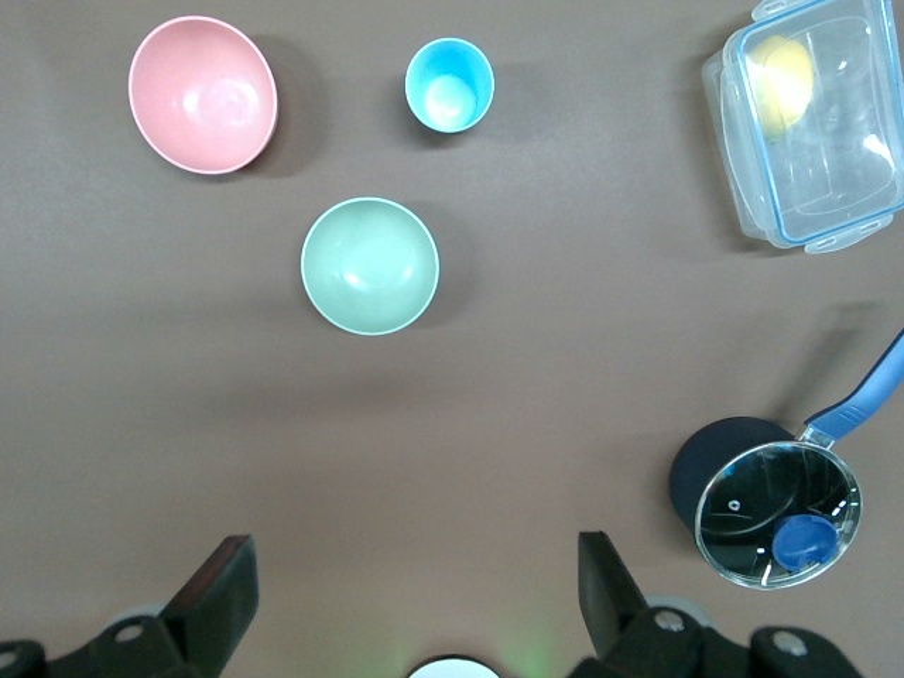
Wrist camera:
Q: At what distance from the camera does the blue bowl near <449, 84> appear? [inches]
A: Approx. 21.4 in
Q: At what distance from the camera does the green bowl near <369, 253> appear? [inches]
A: Approx. 22.8 in
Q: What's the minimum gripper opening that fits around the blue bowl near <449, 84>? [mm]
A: Approx. 83 mm
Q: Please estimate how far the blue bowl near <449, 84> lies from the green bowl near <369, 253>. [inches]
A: Approx. 7.4 in
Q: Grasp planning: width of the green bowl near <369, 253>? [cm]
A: Approx. 13.7 cm
